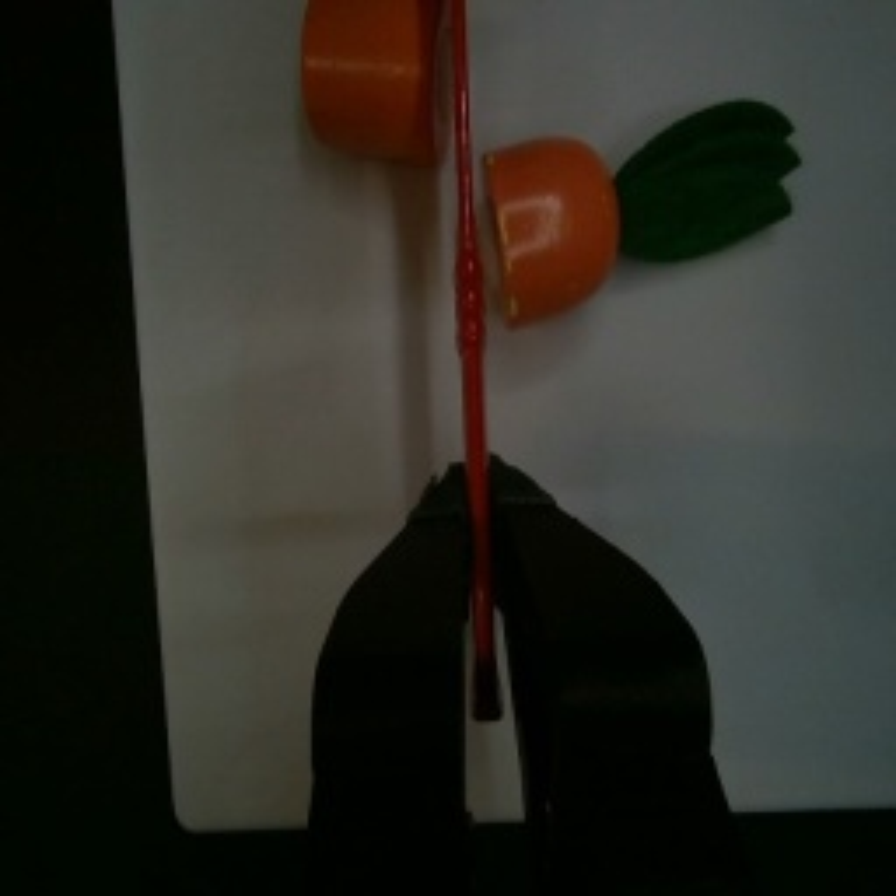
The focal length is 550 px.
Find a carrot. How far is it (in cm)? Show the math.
Location: (369, 75)
Edge pixels: (302, 82), (435, 82)
Size in the image = 435 - 302 = 133 px
Real size ≈ 3.7 cm
Distance = focal length × real size / size in the image = 550 × 3.7 / 133 = 15.3 cm
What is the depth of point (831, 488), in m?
0.175
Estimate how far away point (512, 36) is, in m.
0.181
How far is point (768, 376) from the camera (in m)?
0.176
